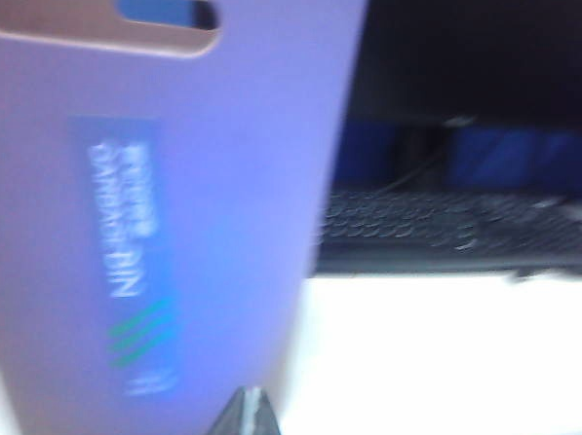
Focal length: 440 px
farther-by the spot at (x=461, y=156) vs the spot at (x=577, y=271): 8.7 inches.
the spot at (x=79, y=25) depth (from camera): 10.7 inches.
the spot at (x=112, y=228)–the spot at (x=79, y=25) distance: 7.4 inches.
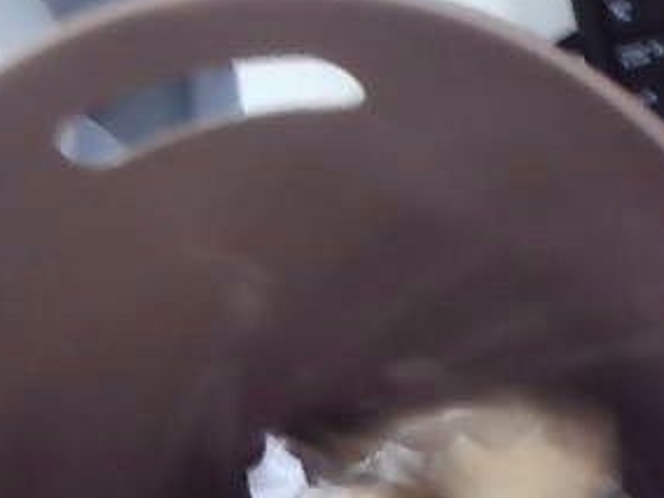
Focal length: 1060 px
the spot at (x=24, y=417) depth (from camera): 10.7 inches.
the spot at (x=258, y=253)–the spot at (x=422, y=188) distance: 2.3 inches.
